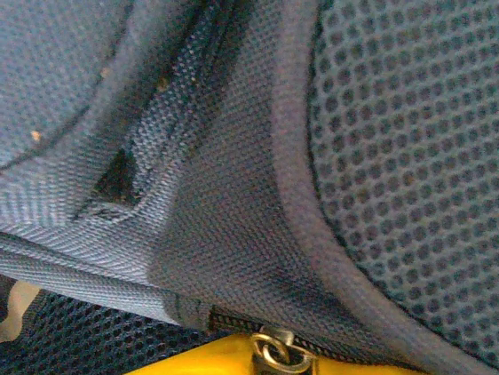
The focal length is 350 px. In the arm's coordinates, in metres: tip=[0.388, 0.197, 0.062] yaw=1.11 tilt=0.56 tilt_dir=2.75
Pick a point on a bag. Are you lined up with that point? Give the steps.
Bag: at (176, 141)
Going straight down, the gripper lands at: (286, 351)
Offset right in the picture ≈ -0.017 m
Offset up in the picture ≈ 0.044 m
Picture right, in the arm's axes = (cos(yaw), sin(yaw)) = (cos(1.11), sin(1.11)) = (0.445, 0.896)
Picture up, in the arm's axes = (-sin(yaw), cos(yaw)) = (-0.896, 0.445)
Move = offset right × picture right + offset up × picture up = -0.017 × (0.445, 0.896) + 0.044 × (-0.896, 0.445) = (-0.047, 0.004) m
Goal = tip + move = (0.388, 0.197) + (-0.047, 0.004) = (0.341, 0.201) m
Length of the move = √((-0.047)² + 0.004²) = 0.047 m
Lined up (within 0.02 m)? 0.047 ≥ 0.02, so no
